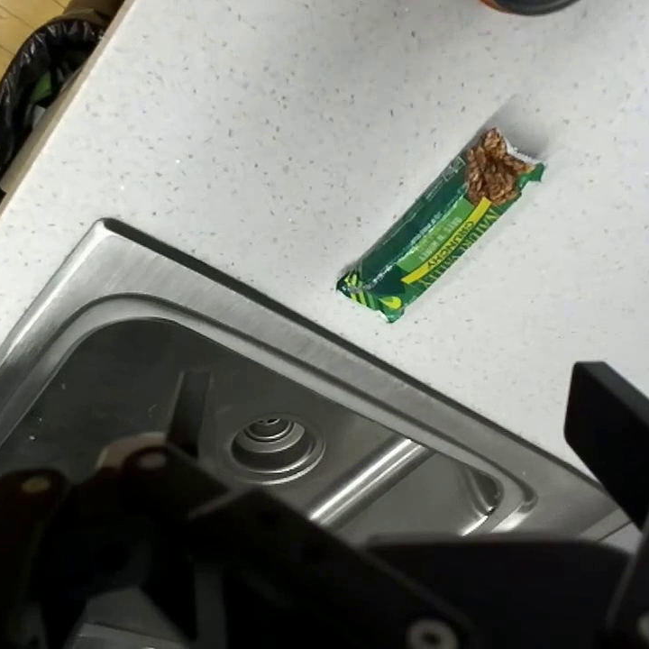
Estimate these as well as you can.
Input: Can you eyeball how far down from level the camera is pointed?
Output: 49 degrees
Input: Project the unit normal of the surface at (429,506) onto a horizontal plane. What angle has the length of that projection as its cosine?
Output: 28 degrees
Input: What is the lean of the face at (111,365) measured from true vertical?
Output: 70 degrees
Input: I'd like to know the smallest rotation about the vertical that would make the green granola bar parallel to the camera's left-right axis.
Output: 46 degrees
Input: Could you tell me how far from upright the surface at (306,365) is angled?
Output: 79 degrees
